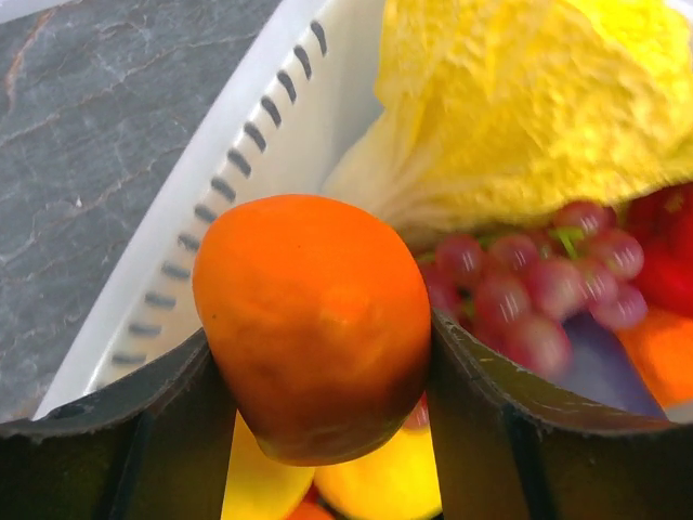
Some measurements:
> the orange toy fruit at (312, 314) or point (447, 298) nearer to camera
the orange toy fruit at (312, 314)
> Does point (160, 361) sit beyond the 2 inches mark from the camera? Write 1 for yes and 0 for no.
1
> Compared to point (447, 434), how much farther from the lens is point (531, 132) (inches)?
1.2 inches
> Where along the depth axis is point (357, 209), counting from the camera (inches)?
4.6 inches
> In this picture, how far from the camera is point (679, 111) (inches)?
6.9 inches
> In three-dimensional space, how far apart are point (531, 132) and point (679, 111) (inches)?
3.2 inches
